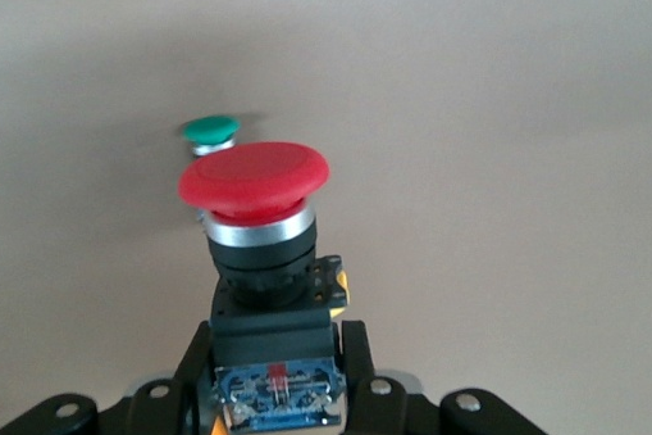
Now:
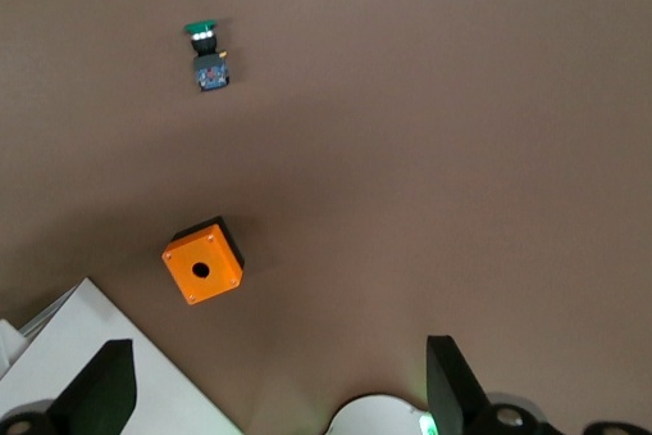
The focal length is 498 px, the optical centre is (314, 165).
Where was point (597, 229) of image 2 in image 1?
out of view
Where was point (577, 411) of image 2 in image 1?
out of view
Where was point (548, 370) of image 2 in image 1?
out of view
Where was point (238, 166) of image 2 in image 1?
hidden
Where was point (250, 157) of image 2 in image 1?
hidden
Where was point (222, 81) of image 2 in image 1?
hidden
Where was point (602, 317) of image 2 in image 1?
out of view
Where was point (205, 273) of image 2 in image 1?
out of view
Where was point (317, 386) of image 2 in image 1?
out of view
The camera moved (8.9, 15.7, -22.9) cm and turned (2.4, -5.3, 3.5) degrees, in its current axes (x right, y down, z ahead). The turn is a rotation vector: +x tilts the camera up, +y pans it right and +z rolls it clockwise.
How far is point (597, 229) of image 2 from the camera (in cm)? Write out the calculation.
Match in image 1: out of view, so can't triangulate
Depth by eye: about 66.7 cm
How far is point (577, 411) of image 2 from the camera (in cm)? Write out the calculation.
Match in image 1: out of view, so can't triangulate
Depth by eye: about 75.0 cm
